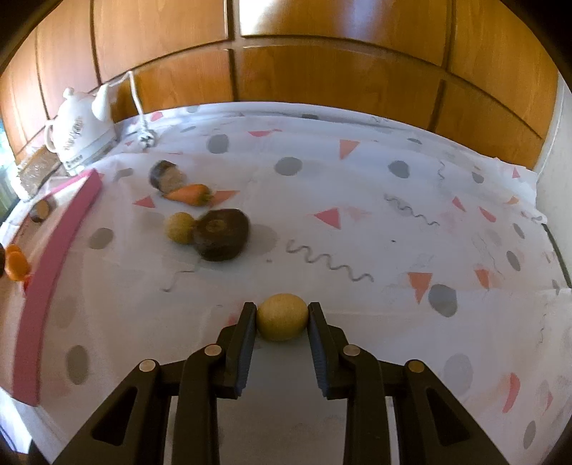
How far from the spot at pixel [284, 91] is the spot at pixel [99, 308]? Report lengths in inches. Around 16.3 in.
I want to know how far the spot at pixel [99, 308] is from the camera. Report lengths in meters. Around 0.119 m.
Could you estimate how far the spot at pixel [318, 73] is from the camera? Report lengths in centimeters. Around 28.7 cm.
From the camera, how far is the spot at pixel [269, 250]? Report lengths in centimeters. Around 16.3 cm.
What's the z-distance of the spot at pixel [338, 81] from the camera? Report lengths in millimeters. Around 292 mm.
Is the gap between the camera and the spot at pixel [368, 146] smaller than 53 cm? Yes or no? Yes.
